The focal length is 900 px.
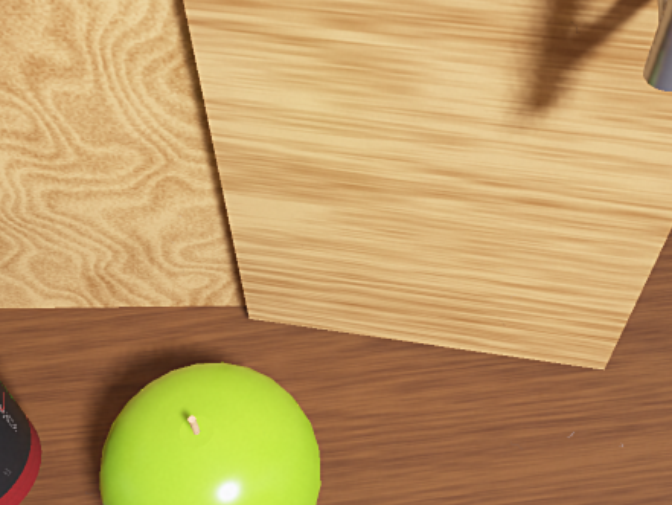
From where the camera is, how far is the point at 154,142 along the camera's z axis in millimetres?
335

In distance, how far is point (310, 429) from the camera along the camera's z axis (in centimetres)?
34.2

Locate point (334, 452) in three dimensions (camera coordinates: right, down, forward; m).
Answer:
(-0.001, 0.086, 0.388)

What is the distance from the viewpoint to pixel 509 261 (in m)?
0.349

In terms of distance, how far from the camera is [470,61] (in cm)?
26.9

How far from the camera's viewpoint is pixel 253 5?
26.6 cm

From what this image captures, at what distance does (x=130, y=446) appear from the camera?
317 millimetres

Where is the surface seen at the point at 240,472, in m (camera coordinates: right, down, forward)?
(-0.033, 0.075, 0.308)

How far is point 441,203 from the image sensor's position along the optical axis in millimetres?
327

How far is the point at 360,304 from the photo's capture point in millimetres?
395

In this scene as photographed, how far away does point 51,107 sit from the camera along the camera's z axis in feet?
1.050
